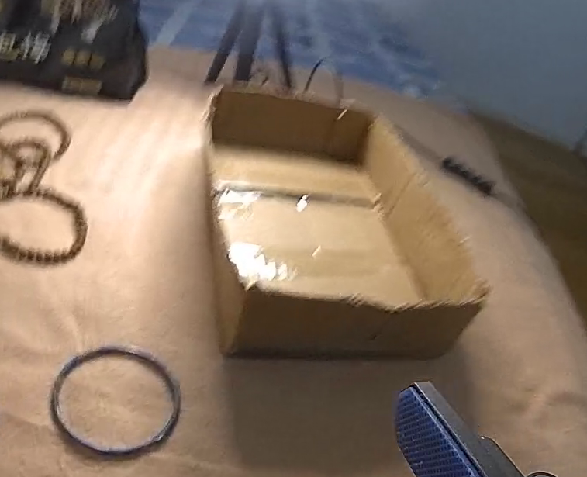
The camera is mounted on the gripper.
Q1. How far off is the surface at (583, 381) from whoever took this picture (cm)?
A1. 35.1cm

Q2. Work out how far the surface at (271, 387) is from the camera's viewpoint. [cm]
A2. 27.4cm

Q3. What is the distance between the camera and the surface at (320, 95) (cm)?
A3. 64.3cm

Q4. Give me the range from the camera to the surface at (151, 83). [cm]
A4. 55.5cm

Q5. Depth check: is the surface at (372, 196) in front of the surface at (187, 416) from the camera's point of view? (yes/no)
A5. no

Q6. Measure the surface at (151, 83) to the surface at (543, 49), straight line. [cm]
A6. 178.6cm

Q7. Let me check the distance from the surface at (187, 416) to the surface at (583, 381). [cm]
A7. 33.6cm

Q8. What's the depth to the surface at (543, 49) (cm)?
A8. 169.2cm

